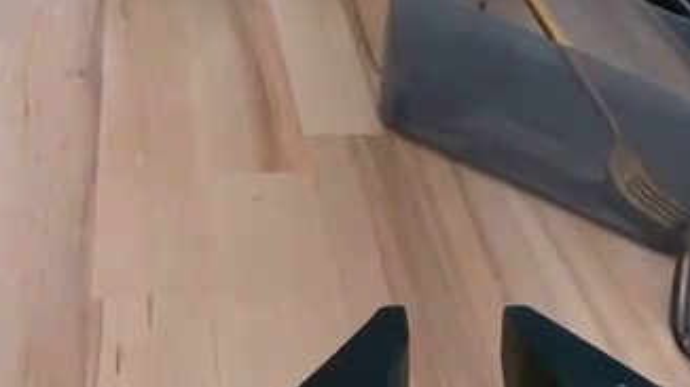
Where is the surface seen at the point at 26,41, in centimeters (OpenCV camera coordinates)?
(-16.0, -7.7, 36.0)

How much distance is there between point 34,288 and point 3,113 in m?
0.104

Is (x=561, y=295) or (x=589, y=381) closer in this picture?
(x=589, y=381)

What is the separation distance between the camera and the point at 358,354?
8.6 centimetres

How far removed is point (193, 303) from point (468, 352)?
10.6 centimetres

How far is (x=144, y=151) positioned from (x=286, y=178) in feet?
0.210

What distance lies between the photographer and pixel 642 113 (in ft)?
0.921

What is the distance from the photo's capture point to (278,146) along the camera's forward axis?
0.331 meters

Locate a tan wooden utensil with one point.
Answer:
(564, 41)

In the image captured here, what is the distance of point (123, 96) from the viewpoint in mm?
341

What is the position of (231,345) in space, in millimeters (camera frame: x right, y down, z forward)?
(-40, 55, 249)

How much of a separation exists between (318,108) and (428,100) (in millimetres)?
61

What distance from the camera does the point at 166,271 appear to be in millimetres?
269

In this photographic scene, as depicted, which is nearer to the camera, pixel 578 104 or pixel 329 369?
pixel 329 369

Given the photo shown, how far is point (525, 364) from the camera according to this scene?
0.299 feet

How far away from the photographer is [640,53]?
0.399 meters

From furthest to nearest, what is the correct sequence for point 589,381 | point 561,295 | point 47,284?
point 561,295, point 47,284, point 589,381

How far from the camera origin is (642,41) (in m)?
0.392
